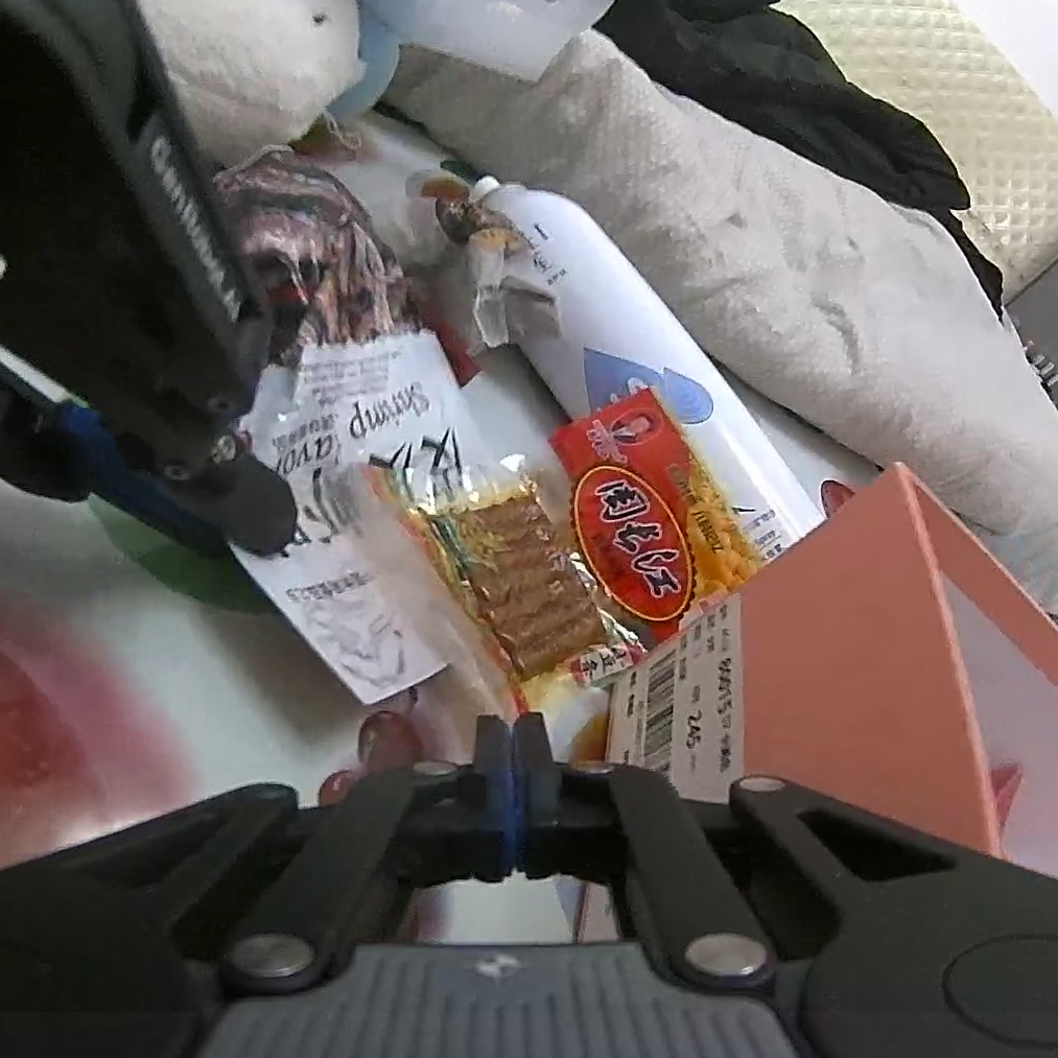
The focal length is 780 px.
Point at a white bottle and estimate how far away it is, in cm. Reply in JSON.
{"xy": [619, 342], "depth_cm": 27.5}
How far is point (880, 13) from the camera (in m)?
1.207
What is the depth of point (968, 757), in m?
0.109
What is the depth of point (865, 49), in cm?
127.1
